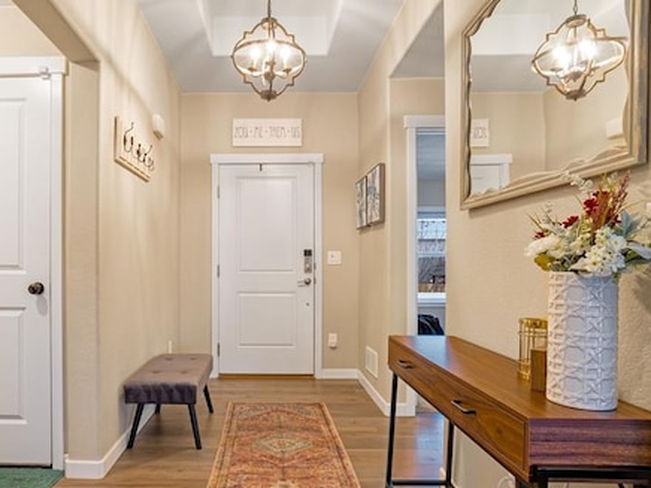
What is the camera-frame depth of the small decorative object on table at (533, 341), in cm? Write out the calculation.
Edge pixels: (528, 316), (527, 380)
True span parallel to the image plane ≈ 18.5 cm
Span in the image = sqrt((528 - 527)^2 + (380 - 316)^2) = 64 px
Focal length ≈ 470 px
Distance = focal length * true span / span in the image = 470 * 18.5 / 64 = 135.9 cm
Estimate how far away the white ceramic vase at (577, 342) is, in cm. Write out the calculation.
Edge pixels: (584, 274), (582, 409)
True span parallel to the image plane ≈ 31.3 cm
Span in the image = sqrt((584 - 582)^2 + (409 - 274)^2) = 135 px
Distance = focal length * true span / span in the image = 470 * 31.3 / 135 = 109.0 cm
